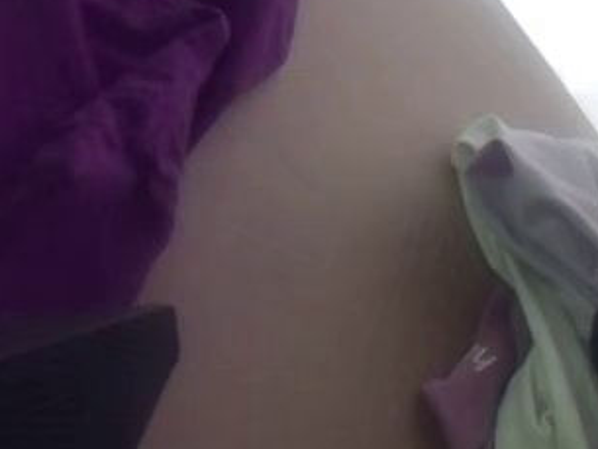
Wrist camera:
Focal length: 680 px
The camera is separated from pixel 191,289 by 29.2 centimetres.
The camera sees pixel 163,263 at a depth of 29.0 centimetres.
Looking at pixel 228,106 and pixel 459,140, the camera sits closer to pixel 228,106.
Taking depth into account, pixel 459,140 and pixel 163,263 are 21.5 centimetres apart.
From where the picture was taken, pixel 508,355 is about 34.7 centimetres away.
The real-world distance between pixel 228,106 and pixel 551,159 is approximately 18.2 centimetres.
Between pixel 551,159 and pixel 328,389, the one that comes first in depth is pixel 328,389.
